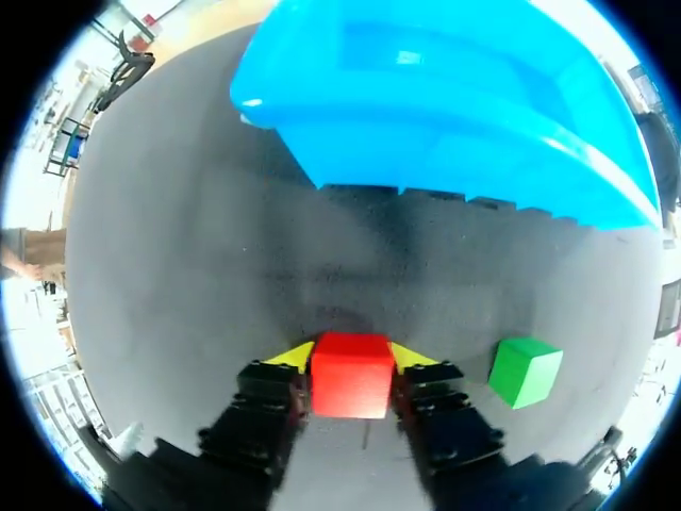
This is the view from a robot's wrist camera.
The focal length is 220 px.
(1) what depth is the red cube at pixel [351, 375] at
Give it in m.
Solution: 0.072 metres
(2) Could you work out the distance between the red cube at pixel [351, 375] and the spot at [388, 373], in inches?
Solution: 0.5 inches
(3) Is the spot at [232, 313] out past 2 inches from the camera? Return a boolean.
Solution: True
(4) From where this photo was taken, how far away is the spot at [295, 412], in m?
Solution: 0.068 metres
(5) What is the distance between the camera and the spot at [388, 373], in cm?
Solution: 7.2 centimetres
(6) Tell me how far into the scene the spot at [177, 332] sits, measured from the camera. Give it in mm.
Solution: 104 millimetres
